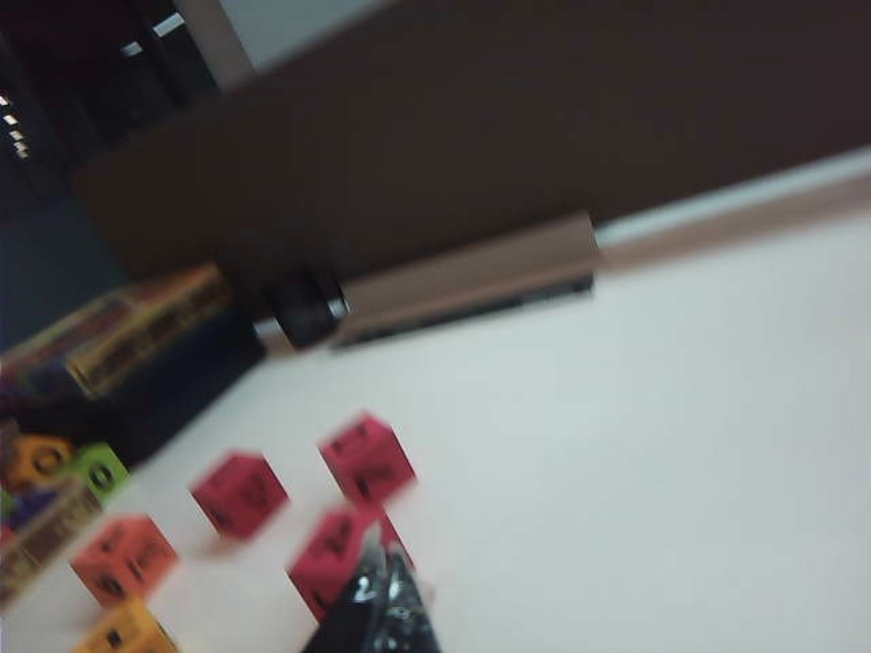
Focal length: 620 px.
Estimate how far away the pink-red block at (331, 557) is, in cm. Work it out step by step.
Real size ≈ 6.9 cm
Edge pixels: (299, 593), (374, 511)
Size in pixels = √((374 − 299)² + (593 − 511)²) = 111 px
Distance = focal length × real size / size in pixels = 620 × 6.9 / 111 = 38.5 cm
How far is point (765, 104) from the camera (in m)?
0.641
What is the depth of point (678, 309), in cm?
58.2
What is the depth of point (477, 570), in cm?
39.8
